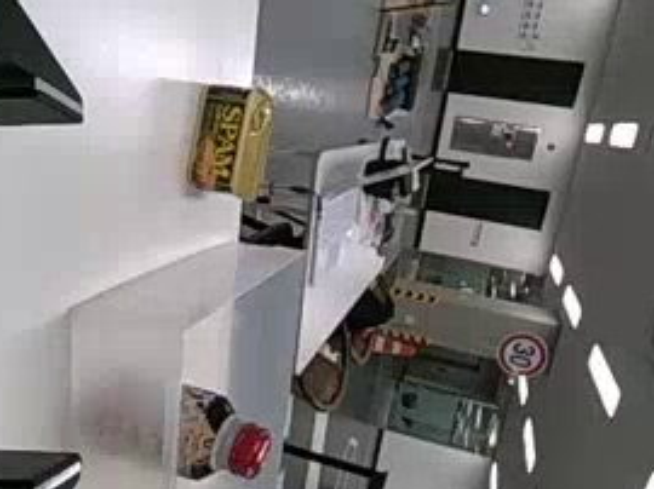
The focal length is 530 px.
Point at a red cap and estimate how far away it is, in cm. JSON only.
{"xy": [253, 444], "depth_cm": 36.7}
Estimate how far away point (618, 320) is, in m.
5.249
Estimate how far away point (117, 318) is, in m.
0.352
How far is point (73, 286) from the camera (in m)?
0.361
